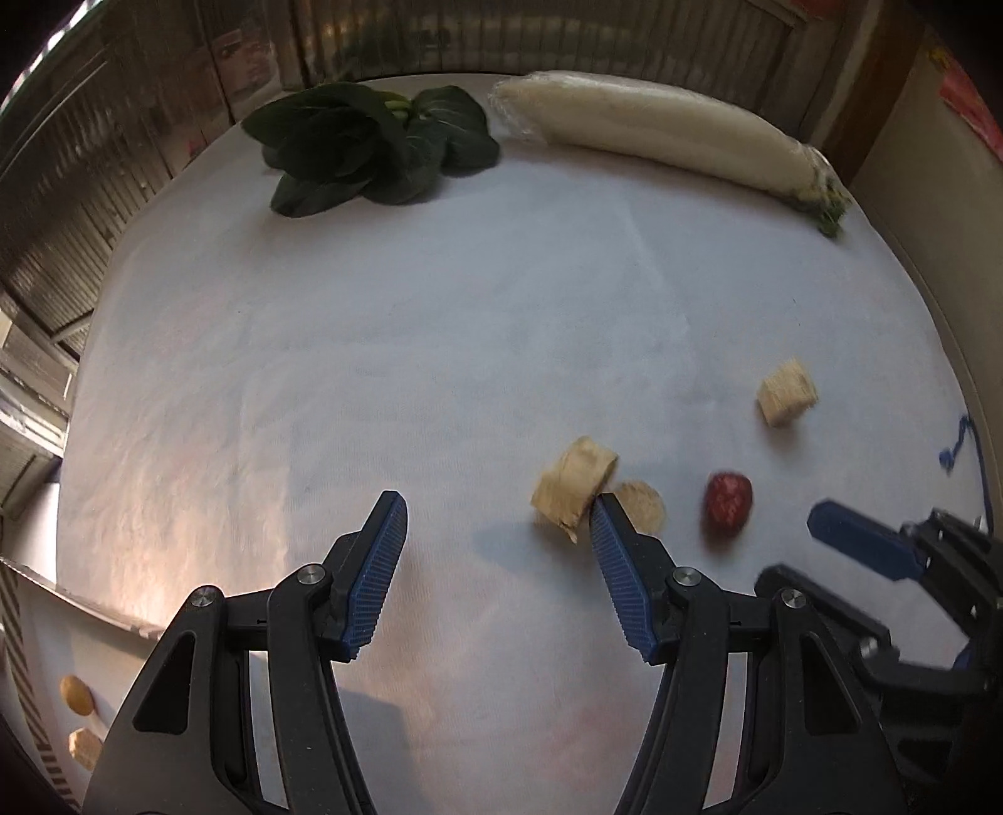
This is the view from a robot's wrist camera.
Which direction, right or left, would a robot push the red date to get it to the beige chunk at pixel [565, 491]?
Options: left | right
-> left
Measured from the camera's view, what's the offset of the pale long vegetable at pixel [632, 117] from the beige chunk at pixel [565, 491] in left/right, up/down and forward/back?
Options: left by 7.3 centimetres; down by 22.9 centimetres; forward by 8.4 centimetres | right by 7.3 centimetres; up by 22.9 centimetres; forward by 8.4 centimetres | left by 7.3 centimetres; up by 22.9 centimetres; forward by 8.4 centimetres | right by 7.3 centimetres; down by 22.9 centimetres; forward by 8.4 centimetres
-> right by 7.3 centimetres; up by 22.9 centimetres; forward by 8.4 centimetres
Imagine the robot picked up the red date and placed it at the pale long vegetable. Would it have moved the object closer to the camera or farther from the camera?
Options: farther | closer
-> farther
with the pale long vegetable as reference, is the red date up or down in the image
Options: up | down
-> down
